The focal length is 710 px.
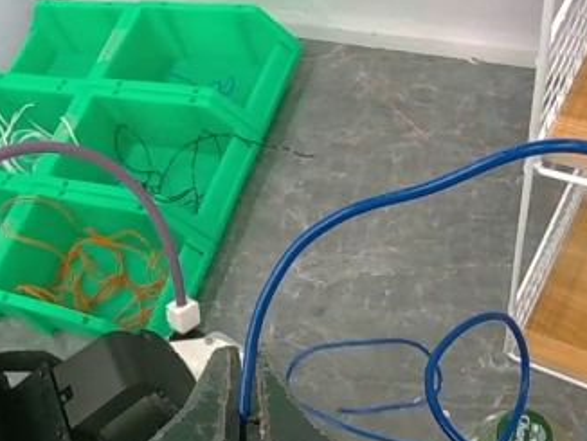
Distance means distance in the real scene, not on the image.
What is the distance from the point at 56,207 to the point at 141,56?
205 mm

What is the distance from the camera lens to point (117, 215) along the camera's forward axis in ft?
2.08

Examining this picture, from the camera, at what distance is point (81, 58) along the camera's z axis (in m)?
0.86

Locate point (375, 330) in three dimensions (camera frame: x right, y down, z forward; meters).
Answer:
(0.068, 0.092, 0.587)

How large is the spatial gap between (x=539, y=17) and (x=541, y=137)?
382mm

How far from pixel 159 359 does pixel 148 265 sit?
0.32 metres

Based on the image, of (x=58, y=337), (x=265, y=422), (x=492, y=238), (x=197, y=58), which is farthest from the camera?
(x=197, y=58)

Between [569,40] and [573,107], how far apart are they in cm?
3.6

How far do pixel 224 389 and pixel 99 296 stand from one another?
58.1cm

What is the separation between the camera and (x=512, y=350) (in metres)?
0.55

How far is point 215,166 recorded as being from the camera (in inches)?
27.86

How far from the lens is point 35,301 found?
590mm

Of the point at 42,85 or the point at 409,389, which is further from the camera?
the point at 42,85

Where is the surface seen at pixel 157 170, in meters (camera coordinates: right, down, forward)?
(-0.141, -0.051, 0.728)

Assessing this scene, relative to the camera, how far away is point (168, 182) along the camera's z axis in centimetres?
71.7

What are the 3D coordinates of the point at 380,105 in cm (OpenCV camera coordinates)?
(8.5, -11.3, 71.6)

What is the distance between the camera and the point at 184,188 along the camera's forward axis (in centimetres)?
70.7

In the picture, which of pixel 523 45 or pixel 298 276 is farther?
pixel 523 45

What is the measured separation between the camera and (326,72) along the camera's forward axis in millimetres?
758

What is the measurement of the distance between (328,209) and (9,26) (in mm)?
538

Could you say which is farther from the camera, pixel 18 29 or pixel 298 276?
pixel 18 29

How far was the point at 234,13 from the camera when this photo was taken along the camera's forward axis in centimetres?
72.8

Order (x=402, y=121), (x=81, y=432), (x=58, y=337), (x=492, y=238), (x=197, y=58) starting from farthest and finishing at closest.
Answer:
(x=197, y=58)
(x=402, y=121)
(x=58, y=337)
(x=492, y=238)
(x=81, y=432)
